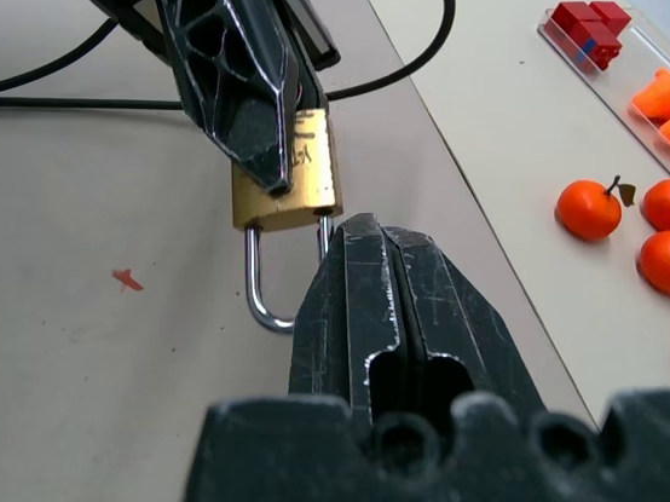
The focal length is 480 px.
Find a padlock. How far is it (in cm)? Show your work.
Location: (315, 200)
Edge pixels: (239, 229), (334, 216)
Span in the image = √((334 - 239)² + (229 - 216)²) = 96 px
True span ≈ 2.2 cm
Distance from the camera = focal length · true span / span in the image = 480 · 2.2 / 96 = 11.0 cm
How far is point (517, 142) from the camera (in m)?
0.365
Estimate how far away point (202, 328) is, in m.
0.219
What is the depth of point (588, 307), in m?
0.287
